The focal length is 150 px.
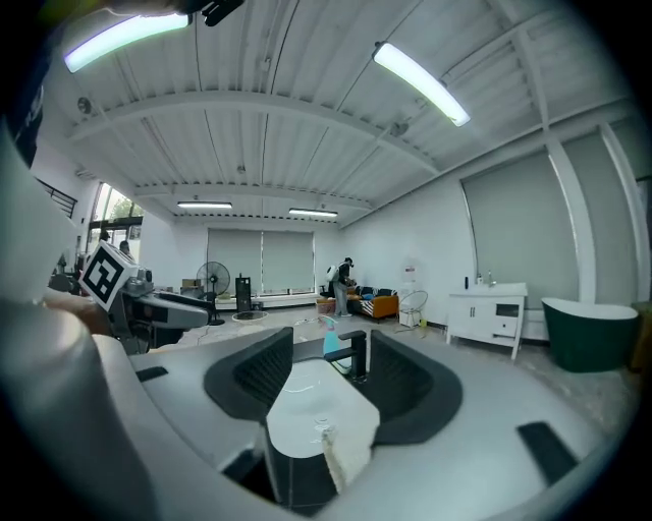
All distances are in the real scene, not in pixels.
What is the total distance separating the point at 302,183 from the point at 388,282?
284.1 centimetres

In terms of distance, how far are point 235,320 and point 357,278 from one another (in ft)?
11.20

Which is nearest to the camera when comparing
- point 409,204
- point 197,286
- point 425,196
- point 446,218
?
point 446,218

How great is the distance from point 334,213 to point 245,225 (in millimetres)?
2835

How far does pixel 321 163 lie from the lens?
2.22m

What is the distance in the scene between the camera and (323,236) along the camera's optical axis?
530.5 cm

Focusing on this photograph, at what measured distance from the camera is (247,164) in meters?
2.04

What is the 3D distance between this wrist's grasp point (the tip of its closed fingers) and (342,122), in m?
1.89

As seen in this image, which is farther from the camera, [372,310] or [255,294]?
[255,294]

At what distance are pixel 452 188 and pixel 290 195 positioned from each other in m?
3.00

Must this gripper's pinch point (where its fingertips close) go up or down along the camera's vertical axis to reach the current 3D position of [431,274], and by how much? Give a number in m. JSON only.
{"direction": "down", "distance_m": 0.248}

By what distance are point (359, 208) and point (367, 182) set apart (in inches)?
32.13

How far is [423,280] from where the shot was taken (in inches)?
102.37

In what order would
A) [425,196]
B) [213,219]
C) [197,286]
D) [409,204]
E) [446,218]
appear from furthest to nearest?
[213,219] > [197,286] > [409,204] > [425,196] > [446,218]

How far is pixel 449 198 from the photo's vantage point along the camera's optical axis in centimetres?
211.4

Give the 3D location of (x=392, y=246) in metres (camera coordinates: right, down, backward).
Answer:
(1.474, -0.244, -3.335)

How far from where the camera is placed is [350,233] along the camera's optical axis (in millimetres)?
4935

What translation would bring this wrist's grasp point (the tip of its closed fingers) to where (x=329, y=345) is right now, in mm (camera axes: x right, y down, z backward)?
(15, 347, -536)

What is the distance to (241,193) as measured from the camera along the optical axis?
2.60 meters

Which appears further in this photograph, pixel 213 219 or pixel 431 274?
pixel 213 219

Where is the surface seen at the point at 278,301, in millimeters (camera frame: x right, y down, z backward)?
(-1505, 1360, -4507)

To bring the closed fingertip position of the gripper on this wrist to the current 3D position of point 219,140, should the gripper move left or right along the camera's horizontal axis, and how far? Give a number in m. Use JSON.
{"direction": "left", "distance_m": 1.399}

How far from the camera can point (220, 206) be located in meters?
2.64

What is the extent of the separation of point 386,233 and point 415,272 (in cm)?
122.1

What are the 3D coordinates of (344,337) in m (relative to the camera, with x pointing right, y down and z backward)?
(0.059, 0.274, -0.491)

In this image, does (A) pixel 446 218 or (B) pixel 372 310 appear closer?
(A) pixel 446 218

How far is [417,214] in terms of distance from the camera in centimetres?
273.7
